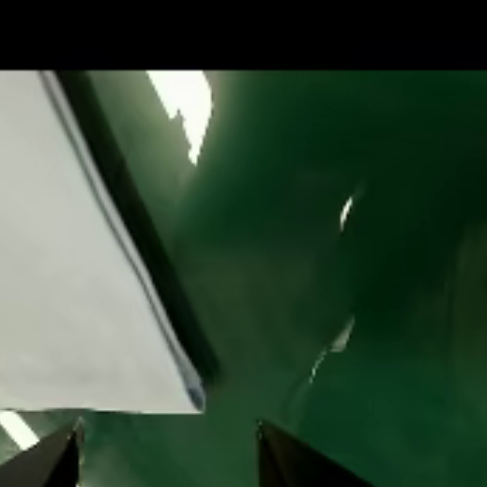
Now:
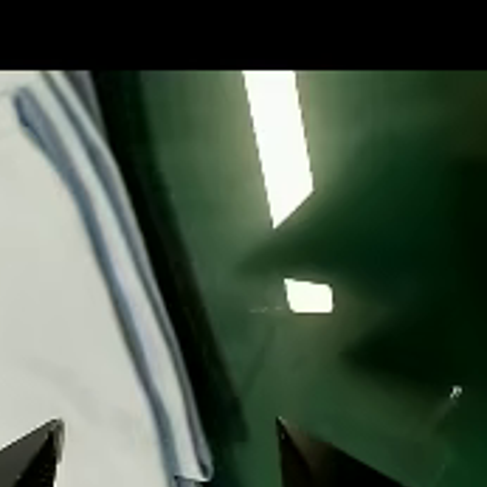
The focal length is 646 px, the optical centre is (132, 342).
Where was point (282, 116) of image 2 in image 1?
out of view
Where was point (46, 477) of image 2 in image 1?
on the gripper
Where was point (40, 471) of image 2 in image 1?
on the gripper
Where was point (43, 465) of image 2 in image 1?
on the gripper
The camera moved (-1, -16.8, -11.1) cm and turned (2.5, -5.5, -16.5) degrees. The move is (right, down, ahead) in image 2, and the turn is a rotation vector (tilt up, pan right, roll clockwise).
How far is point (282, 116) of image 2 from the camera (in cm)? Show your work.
Same point in image 1: out of view, so can't triangulate
Depth by eye ≈ 16.5 cm
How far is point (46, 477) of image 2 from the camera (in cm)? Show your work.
Same point in image 1: it moves with the camera, so can't triangulate
Depth by eye ≈ 15.5 cm
